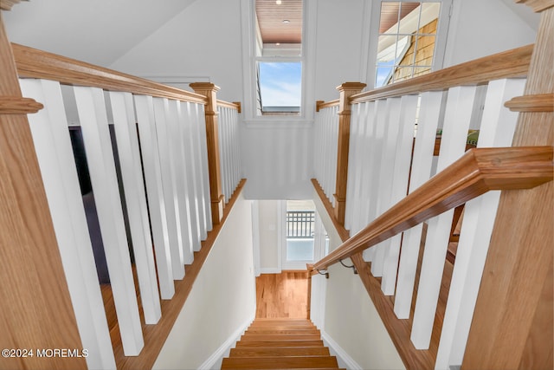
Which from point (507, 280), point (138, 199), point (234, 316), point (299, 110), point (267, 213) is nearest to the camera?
point (507, 280)

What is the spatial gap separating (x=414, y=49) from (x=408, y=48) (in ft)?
0.26

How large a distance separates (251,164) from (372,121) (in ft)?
8.26

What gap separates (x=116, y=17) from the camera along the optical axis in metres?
2.60

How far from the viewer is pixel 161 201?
1.16m

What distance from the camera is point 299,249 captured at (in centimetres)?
657

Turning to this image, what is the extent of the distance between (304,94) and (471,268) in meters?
3.10

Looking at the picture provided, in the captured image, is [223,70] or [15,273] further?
[223,70]

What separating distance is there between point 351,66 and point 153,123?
2932 mm

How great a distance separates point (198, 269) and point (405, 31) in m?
3.72

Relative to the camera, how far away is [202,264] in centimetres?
164

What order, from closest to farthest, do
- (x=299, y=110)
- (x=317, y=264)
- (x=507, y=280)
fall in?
(x=507, y=280) → (x=317, y=264) → (x=299, y=110)

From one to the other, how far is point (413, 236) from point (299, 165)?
2.81m

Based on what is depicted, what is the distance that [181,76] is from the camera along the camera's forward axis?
333cm

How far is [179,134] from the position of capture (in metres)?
1.36

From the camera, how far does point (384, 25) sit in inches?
131

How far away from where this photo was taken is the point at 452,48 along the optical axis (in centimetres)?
328

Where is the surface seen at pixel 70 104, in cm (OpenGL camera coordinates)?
(-229, 89, -296)

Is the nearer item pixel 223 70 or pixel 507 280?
pixel 507 280

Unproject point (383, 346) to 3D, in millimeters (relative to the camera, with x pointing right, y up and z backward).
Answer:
(475, -721, -1191)

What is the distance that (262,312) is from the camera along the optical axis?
17.0 ft

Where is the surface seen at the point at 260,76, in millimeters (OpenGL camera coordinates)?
(-225, 1443, -3547)
